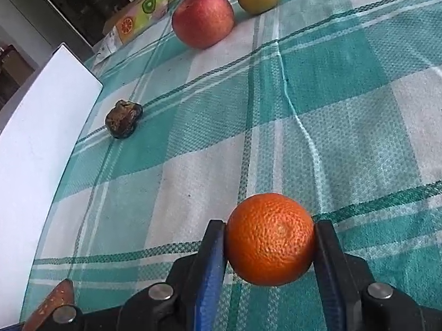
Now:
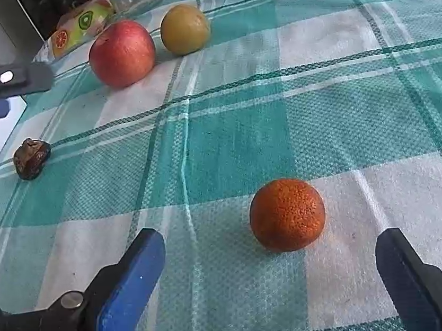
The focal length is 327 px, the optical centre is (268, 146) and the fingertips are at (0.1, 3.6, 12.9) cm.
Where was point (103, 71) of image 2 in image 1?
[187, 34]
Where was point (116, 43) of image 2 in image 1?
[199, 6]
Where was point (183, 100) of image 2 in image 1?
[272, 43]
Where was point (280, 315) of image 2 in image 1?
[396, 177]
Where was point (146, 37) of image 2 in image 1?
[225, 1]
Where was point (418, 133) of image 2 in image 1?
out of view
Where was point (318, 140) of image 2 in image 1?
[399, 52]
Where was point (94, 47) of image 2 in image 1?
[176, 15]
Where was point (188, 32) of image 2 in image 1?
out of view
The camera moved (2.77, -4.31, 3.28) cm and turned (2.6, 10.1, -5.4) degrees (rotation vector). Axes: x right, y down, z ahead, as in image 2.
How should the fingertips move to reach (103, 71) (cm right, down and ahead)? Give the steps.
Match in image 1: (187, 34)
Lens distortion: large, but it has little effect on this depth
Without the rotation = (187, 34) rotated by (-2.6, -10.1, 5.4) degrees = (135, 34)
Shift in y = 34 - 71 = -37 px
Pixels from centre = 34 - 146 = -112 px
Depth = (focal length * move down - pixels from centre * move ahead) / shift = (327 * (-4.31) - (-112) * 3.28) / (-37) = (-1409.37 - (-367.36)) / (-37) = -1042.01 / (-37) = 28.2 cm
Right of the camera: about -16.1 cm
Down from the camera: about -7.2 cm
From the fingertips = (right, down, depth) - fingertips = (-16.1, -7.2, 28.2) - (0.1, 3.6, 12.9) = (-16.2, -10.8, 15.3) cm
Between the fingers? no
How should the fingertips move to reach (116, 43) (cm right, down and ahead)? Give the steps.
Match in image 1: (199, 6)
Lens distortion: too large to triangulate
Depth by eye: about 26.3 cm
Right of the camera: about -13.8 cm
Down from the camera: about -9.3 cm
From the fingertips = (right, down, depth) - fingertips = (-13.8, -9.3, 26.3) - (0.1, 3.6, 12.9) = (-13.9, -12.9, 13.4) cm
Between the fingers? no
